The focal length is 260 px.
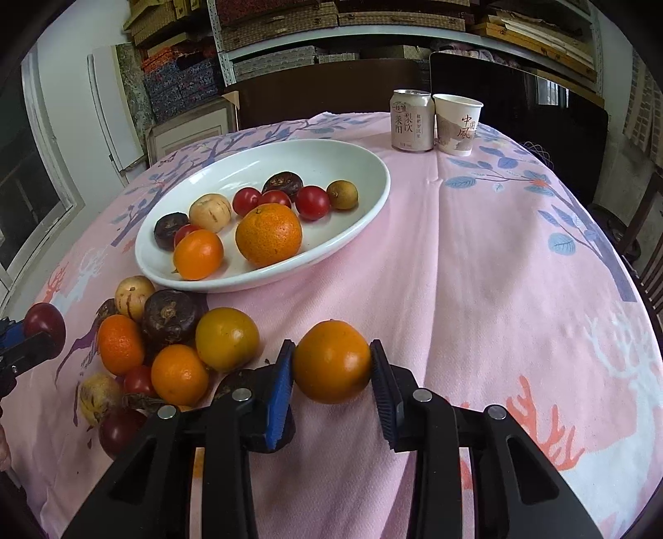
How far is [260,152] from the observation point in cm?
30.3

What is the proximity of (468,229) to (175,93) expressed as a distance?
5.310 feet

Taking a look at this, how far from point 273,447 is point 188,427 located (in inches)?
1.13

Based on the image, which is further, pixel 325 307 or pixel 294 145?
pixel 294 145

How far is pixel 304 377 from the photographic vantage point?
0.102m

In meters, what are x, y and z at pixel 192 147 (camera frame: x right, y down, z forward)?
(-0.358, -0.342, 0.508)

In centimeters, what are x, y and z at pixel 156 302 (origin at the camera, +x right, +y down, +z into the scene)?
(-11.0, 1.2, 13.1)

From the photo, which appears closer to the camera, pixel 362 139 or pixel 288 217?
pixel 288 217

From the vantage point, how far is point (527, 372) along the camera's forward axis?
109mm

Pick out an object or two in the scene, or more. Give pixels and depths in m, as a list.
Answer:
- orange fruit [332, 362]: 0.099 m
- plate [356, 166]: 0.251 m
- drink can [411, 120]: 0.282 m
- paper cup [457, 123]: 0.262 m

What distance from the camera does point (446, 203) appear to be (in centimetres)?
21.8

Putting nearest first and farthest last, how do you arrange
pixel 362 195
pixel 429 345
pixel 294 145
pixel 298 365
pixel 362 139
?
1. pixel 298 365
2. pixel 429 345
3. pixel 362 195
4. pixel 294 145
5. pixel 362 139

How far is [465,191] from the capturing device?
0.229 m

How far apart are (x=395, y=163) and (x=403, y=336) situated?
24.3cm

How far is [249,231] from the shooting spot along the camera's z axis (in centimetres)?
15.7

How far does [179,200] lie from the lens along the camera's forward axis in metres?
0.257

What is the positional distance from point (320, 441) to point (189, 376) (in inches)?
2.99

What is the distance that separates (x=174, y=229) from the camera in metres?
0.203
